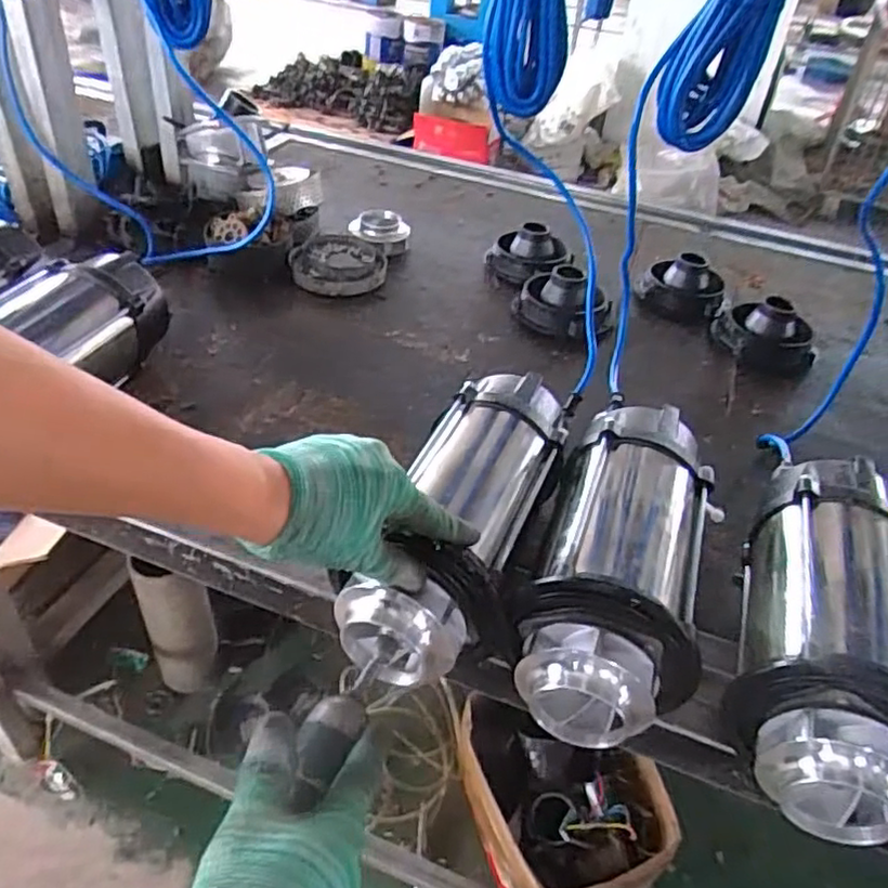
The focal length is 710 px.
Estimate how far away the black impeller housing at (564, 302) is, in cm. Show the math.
Edge pixels: (511, 307), (612, 307)
Actual span ≈ 14.1 cm
Span in pixels = 612 - 511 = 101 px
Distance from the camera = focal length * actual span / span in pixels = 710 * 14.1 / 101 = 99.1 cm
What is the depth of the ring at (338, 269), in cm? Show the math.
Edge pixels: (288, 265), (388, 265)
Actual span ≈ 14.9 cm
Span in pixels = 388 - 288 = 100 px
Distance from the camera = focal length * actual span / span in pixels = 710 * 14.9 / 100 = 105.8 cm
